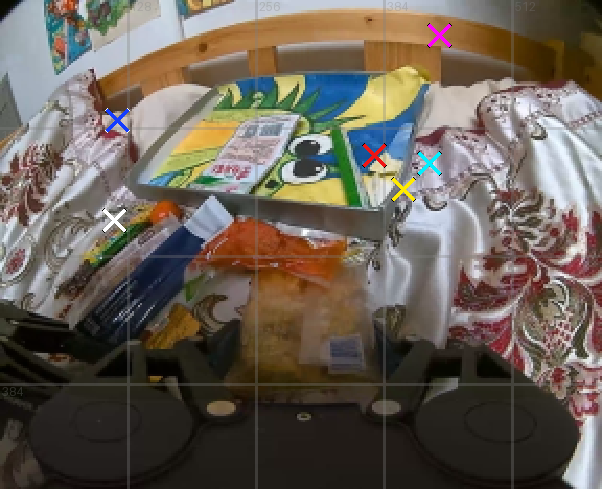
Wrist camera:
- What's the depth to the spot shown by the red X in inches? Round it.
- approx. 10 inches
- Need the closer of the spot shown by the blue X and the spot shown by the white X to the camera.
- the spot shown by the white X
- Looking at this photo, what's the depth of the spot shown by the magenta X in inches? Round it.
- approx. 11 inches
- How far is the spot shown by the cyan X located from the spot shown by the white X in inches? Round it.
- approx. 15 inches
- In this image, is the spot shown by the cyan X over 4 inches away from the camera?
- yes
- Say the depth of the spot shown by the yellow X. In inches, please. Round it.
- approx. 9 inches
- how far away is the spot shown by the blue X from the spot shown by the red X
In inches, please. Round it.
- approx. 19 inches
